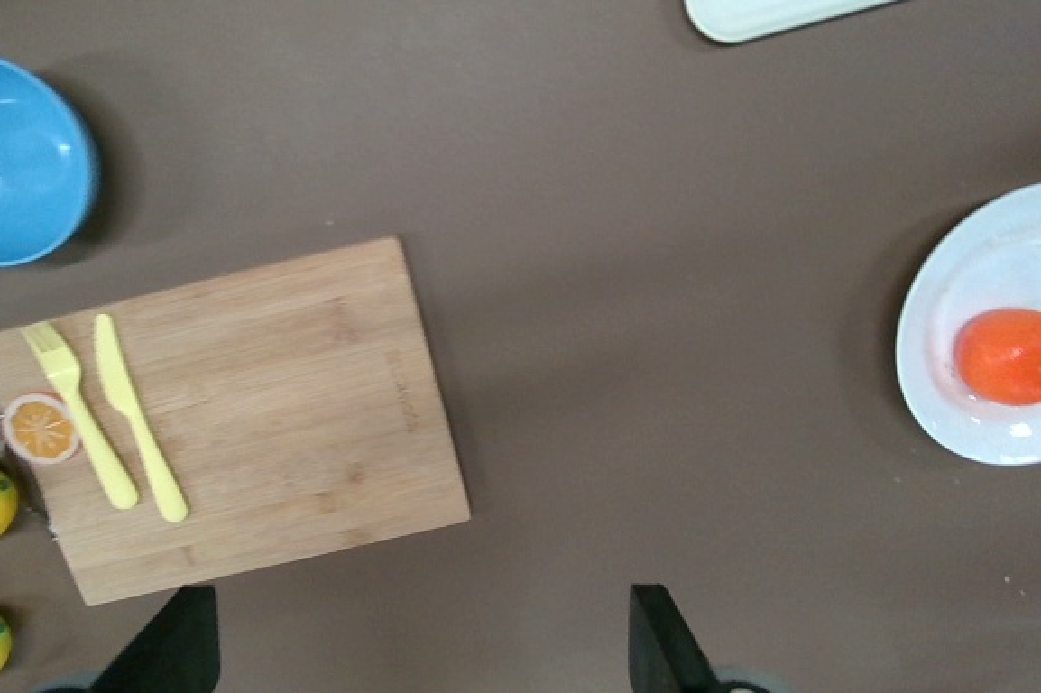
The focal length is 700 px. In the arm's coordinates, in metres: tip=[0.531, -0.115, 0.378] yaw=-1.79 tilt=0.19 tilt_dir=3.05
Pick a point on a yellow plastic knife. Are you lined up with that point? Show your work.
Yellow plastic knife: pixel (109, 356)
Where the gripper would land: (441, 279)
Gap right in the image ≈ -0.250 m
Gap up in the image ≈ -0.046 m
Image right, in the arm's axes = (cos(yaw), sin(yaw)) = (cos(-1.79), sin(-1.79)) = (-0.217, -0.976)
Image up, in the arm's axes = (-sin(yaw), cos(yaw)) = (0.976, -0.217)
Move = gap right * image right + gap up * image up = -0.250 * (-0.217, -0.976) + (-0.046) * (0.976, -0.217) = (0.009, 0.254) m
Target = tip + move = (0.531, -0.115) + (0.009, 0.254) = (0.540, 0.139) m
Length of the move = sqrt(0.009^2 + 0.254^2) = 0.254 m
Lined up (within 0.02 m)? 0.254 >= 0.02, so no
